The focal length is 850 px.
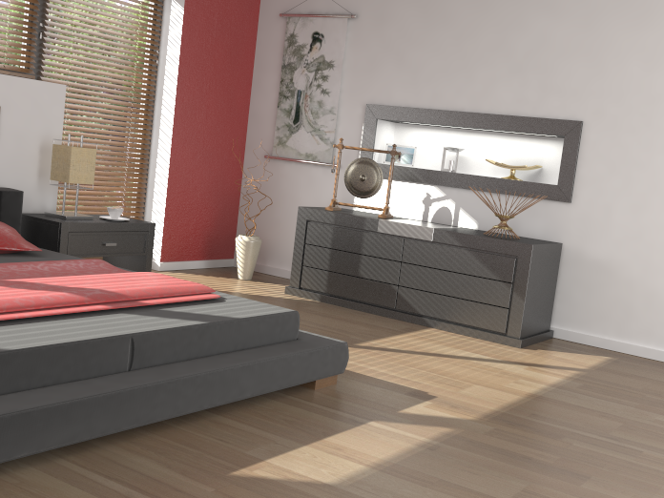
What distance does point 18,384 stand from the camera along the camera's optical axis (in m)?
2.48

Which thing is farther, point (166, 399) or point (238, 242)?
point (238, 242)

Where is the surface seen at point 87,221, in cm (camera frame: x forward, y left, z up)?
(498, 142, 16)

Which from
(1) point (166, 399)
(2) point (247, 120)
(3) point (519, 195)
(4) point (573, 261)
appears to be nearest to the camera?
(1) point (166, 399)

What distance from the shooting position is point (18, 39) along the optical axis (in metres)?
5.20

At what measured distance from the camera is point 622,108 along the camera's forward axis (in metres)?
5.06

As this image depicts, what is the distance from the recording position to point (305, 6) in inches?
251

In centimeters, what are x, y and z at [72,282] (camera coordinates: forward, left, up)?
(333, 101, -13)

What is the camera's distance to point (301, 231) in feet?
18.9

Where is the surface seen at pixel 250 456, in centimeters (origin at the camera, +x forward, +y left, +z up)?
(268, 26, -66)

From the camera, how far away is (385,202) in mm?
5679

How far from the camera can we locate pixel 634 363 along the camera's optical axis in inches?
189

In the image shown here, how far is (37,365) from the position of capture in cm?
252

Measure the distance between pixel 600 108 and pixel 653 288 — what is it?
1146mm

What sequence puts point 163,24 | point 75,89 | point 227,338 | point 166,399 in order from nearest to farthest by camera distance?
point 166,399, point 227,338, point 75,89, point 163,24

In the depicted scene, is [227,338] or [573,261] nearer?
[227,338]

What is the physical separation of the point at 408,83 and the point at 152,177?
1975 millimetres

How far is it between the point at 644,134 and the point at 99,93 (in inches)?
139

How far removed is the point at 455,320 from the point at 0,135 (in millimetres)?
2845

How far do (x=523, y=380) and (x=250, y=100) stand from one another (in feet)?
11.7

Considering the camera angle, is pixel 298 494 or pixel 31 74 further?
pixel 31 74

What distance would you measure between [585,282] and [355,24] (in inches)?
98.2

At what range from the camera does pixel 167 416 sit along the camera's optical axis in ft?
9.16
